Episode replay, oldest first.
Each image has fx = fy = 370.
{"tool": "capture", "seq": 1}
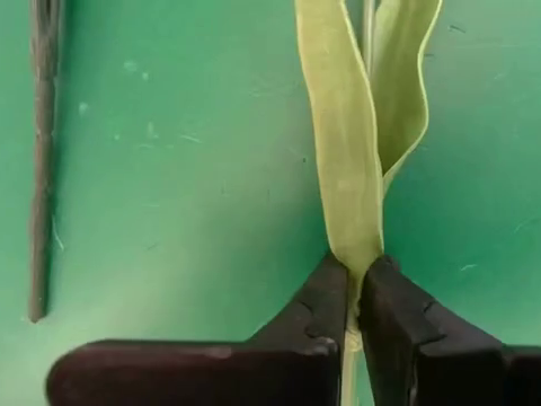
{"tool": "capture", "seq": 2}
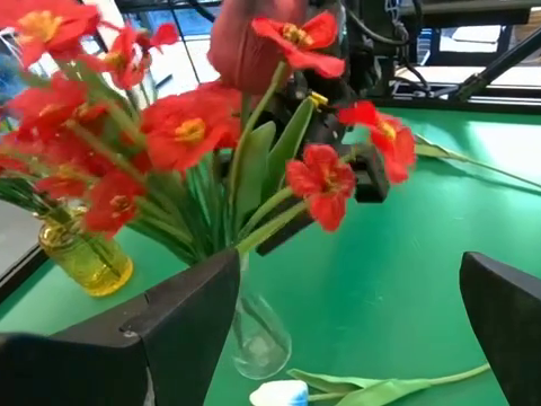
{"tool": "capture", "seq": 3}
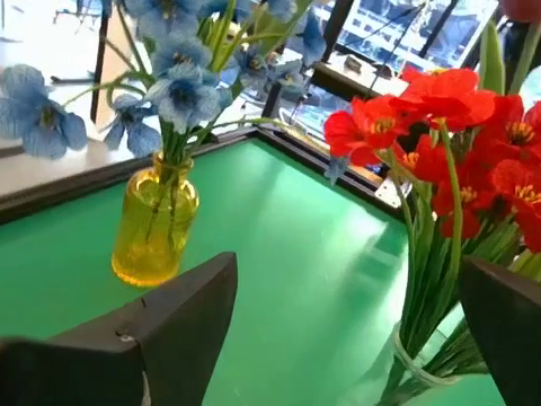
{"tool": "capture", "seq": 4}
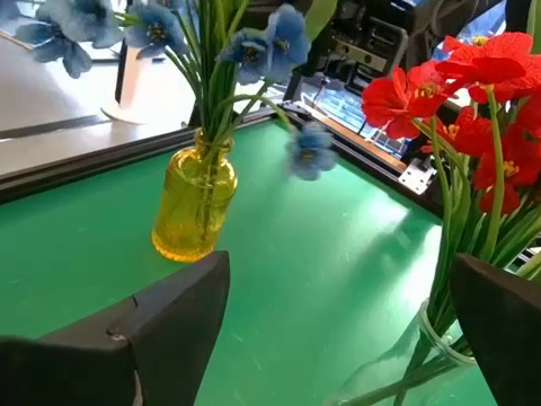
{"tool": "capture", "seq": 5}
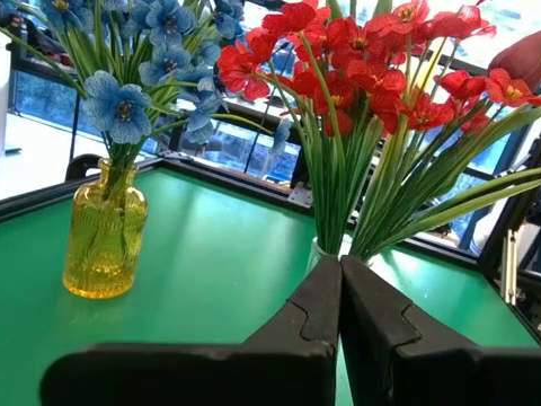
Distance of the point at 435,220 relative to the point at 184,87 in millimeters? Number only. 198
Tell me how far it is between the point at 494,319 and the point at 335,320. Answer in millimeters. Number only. 646
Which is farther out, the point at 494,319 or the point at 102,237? point at 494,319
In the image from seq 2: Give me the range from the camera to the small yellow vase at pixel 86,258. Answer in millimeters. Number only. 444
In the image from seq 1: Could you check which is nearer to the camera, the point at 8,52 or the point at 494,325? point at 494,325
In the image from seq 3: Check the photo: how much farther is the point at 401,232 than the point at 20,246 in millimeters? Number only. 321
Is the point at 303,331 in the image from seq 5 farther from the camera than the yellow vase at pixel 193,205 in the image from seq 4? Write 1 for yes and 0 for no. 0
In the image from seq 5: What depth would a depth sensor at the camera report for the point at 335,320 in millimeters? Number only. 66
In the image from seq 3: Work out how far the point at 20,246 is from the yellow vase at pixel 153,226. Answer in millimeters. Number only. 147
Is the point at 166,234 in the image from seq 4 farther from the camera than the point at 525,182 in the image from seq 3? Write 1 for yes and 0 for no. 1
